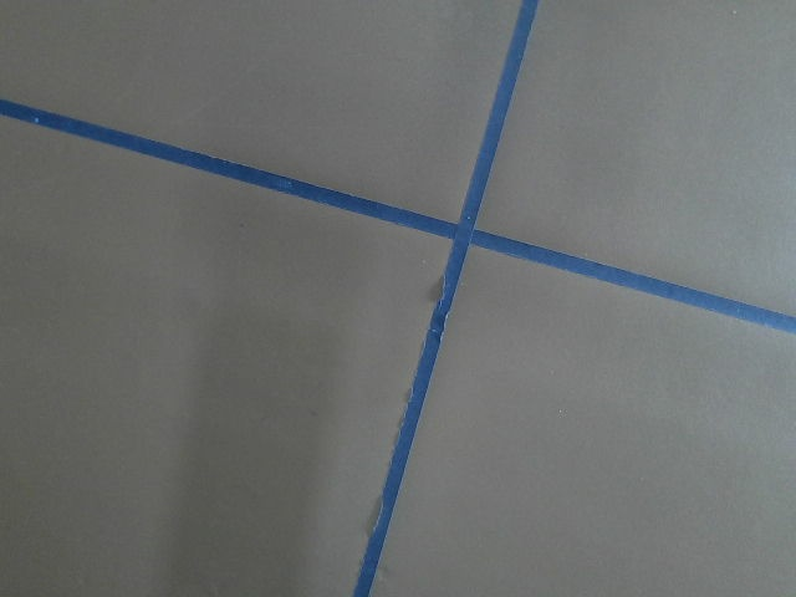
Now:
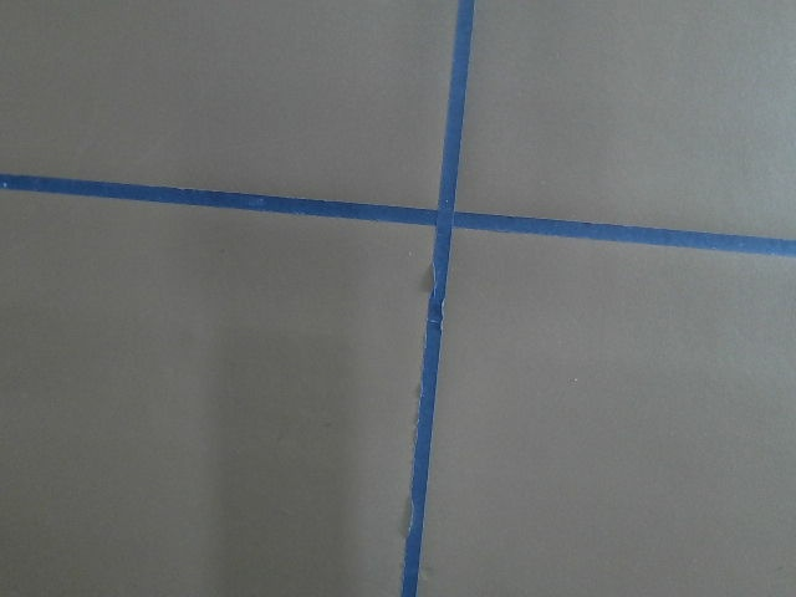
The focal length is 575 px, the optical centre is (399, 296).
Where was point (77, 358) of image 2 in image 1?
[77, 304]
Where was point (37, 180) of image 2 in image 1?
[70, 122]
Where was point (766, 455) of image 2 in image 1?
[727, 515]
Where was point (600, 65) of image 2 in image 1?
[637, 115]
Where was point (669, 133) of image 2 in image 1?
[690, 193]
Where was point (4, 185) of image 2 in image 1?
[35, 121]
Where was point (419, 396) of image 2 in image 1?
[408, 400]
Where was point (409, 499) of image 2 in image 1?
[380, 499]
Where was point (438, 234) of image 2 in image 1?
[454, 248]
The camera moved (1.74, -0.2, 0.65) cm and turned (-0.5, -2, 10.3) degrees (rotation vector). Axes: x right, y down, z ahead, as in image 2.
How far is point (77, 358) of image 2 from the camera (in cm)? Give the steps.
Same point in image 1: (77, 304)
Lens distortion: small
Corrected for the turn = (77, 304) rotated by (0.5, 2, -10.3) degrees = (109, 353)
Disparity in x = 109 - 77 = 32 px
Pixels from centre = 109 - 399 = -290 px
Depth = (focal length × move right - pixels from centre × move ahead) / disparity = (575 × 1.74 - (-290) × 0.65) / 32 = (1000.5 - (-188.5)) / 32 = 1189 / 32 = 37.2 cm
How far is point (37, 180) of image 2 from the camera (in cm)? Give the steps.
Same point in image 1: (70, 122)
Lens distortion: small
Corrected for the turn = (70, 122) rotated by (0.5, 2, -10.3) degrees = (70, 179)
Disparity in x = 70 - 37 = 33 px
Pixels from centre = 70 - 399 = -329 px
Depth = (focal length × move right - pixels from centre × move ahead) / disparity = (575 × 1.74 - (-329) × 0.65) / 33 = (1000.5 - (-213.85)) / 33 = 1214.35 / 33 = 36.8 cm
